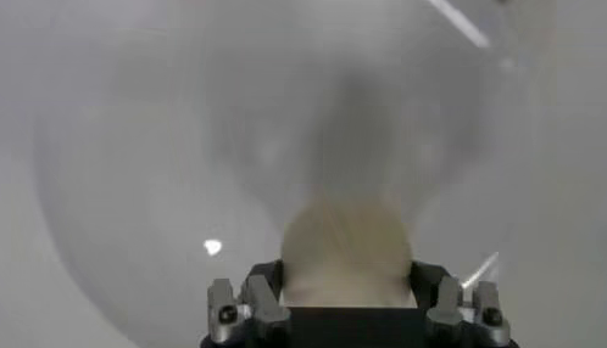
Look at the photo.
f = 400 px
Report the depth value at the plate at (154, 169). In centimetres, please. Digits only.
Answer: 27.2
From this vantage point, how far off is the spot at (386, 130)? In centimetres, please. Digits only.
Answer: 28.2
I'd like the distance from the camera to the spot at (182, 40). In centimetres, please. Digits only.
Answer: 26.7
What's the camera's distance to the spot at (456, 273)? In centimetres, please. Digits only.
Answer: 28.7
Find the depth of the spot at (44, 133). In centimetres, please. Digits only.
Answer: 26.5
